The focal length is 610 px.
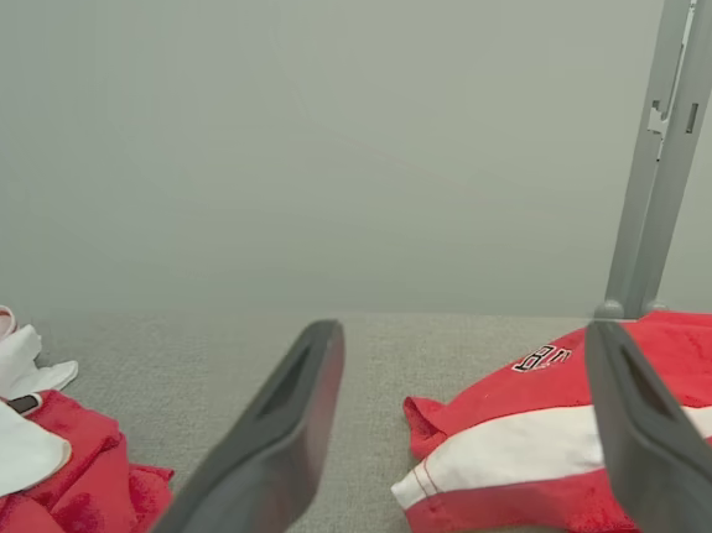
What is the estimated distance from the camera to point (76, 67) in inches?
27.91

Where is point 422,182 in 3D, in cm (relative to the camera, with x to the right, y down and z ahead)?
(8.1, -10.1, 72.8)

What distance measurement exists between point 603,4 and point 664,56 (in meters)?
0.094

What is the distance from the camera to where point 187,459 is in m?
0.322

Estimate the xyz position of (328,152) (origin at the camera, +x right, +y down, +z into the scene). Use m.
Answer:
(-0.029, -0.132, 0.724)

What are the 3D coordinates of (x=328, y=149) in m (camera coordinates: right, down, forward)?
(-0.029, -0.136, 0.722)

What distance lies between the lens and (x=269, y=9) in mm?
672

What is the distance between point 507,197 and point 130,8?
457 millimetres

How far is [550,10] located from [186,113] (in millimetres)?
417

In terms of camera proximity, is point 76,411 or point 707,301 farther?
point 707,301

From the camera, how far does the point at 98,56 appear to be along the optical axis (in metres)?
0.703

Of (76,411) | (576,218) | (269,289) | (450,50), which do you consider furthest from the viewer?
(269,289)

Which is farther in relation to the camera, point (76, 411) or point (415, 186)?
point (415, 186)

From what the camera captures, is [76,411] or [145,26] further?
[145,26]

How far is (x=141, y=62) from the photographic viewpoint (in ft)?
2.302

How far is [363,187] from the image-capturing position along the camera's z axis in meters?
0.735

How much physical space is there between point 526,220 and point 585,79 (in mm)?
176

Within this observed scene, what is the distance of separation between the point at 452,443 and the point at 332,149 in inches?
20.01

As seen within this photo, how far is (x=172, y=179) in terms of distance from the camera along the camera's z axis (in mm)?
749

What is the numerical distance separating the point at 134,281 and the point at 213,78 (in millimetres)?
275

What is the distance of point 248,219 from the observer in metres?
0.762

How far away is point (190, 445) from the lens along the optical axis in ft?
1.088

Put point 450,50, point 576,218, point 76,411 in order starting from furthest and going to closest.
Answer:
point 576,218 → point 450,50 → point 76,411
